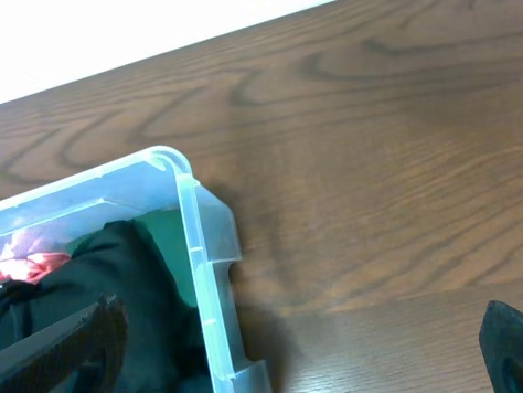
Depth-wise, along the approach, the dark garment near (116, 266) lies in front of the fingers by 0.20 meters.
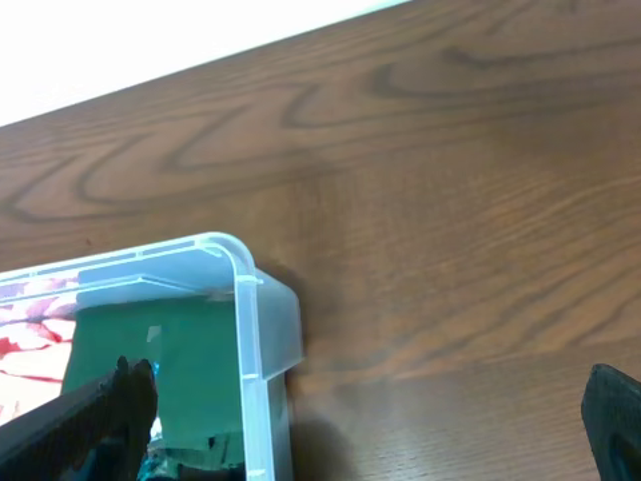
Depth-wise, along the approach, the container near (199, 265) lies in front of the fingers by 0.19 meters.
